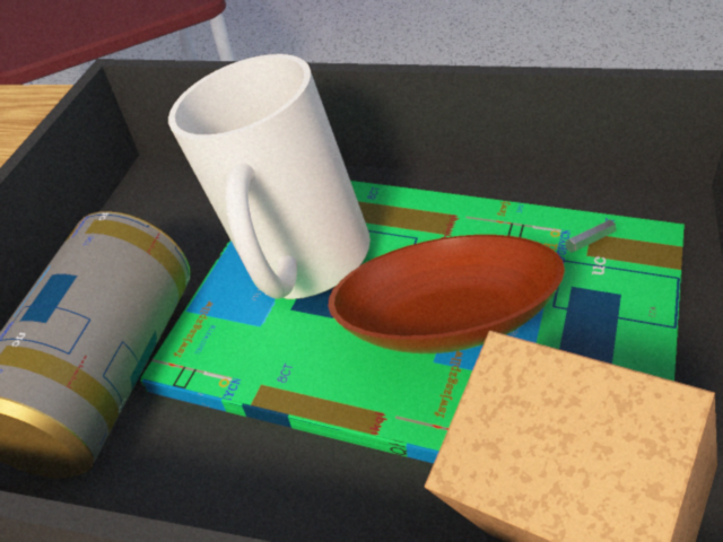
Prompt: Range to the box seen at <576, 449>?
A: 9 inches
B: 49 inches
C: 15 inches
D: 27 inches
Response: A

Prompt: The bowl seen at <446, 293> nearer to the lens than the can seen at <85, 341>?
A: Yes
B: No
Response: B

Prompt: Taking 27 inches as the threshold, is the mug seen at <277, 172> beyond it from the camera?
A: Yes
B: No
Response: B

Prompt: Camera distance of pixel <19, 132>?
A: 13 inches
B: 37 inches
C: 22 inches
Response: C

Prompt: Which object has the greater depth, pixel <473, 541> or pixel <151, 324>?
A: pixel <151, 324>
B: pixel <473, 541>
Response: A

